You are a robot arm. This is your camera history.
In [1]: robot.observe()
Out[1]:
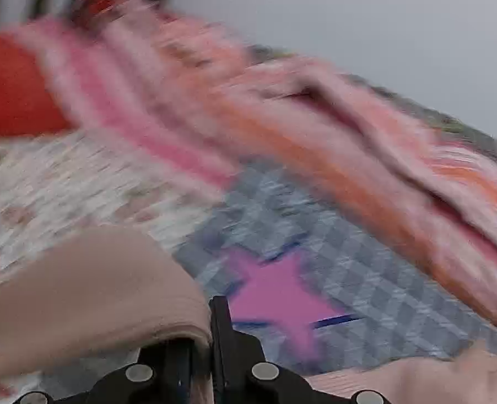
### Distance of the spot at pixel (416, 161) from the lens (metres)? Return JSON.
{"answer_m": 0.416}

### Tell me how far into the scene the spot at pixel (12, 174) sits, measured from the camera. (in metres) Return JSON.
{"answer_m": 0.318}

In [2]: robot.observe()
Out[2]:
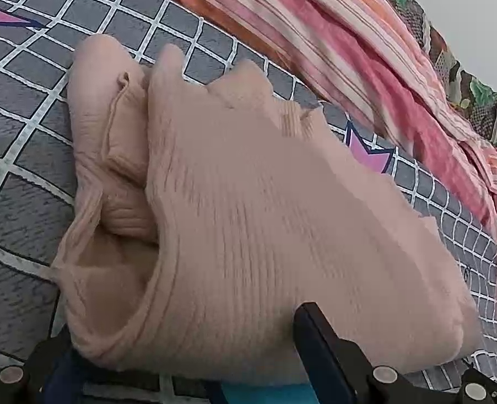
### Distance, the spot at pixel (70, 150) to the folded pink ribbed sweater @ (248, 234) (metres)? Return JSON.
{"answer_m": 0.099}

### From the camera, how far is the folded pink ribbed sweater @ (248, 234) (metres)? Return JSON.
{"answer_m": 0.124}

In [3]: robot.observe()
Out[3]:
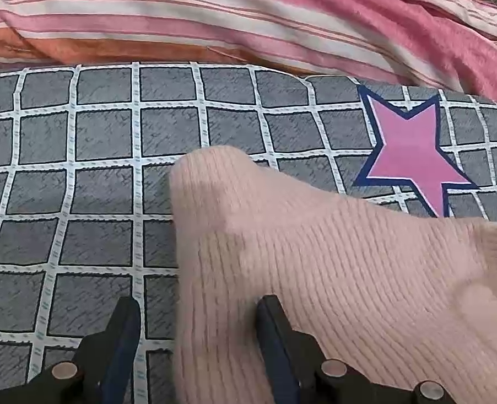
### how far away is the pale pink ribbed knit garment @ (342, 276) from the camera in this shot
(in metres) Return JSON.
{"answer_m": 0.132}

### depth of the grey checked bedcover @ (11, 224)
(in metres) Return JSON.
{"answer_m": 0.155}

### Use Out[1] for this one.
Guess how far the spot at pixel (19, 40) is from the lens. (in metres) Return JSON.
{"answer_m": 0.444}

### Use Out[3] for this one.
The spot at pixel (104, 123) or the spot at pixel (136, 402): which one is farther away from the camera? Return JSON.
{"answer": "spot at pixel (104, 123)"}

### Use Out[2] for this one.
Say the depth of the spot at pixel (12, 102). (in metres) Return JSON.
{"answer_m": 0.142}

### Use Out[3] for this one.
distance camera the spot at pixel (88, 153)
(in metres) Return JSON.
{"answer_m": 0.191}

